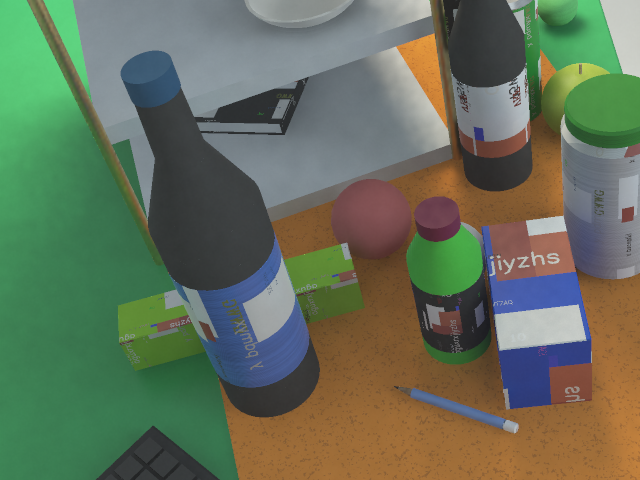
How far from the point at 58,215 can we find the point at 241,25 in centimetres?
27.4

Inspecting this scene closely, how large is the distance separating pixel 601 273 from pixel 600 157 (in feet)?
0.40

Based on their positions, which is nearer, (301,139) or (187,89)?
(187,89)

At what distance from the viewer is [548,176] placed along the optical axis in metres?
0.85

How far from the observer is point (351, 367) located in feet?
2.47

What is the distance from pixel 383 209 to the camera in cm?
77.8

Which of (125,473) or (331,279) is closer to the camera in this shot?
(125,473)

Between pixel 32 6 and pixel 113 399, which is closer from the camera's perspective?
pixel 32 6

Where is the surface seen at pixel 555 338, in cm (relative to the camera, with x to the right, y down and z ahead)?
(15.5, 6.5, 64.5)

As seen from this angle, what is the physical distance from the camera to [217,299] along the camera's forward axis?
0.64 m

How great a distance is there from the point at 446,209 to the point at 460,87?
0.546 ft

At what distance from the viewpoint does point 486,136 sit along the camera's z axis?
0.81 meters

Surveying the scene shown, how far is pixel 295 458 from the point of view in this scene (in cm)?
70.7

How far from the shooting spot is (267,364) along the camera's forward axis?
691mm

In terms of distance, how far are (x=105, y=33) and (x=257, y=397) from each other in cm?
35.9

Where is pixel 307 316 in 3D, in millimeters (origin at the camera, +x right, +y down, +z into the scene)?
(-10, 61, 783)

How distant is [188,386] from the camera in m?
0.77
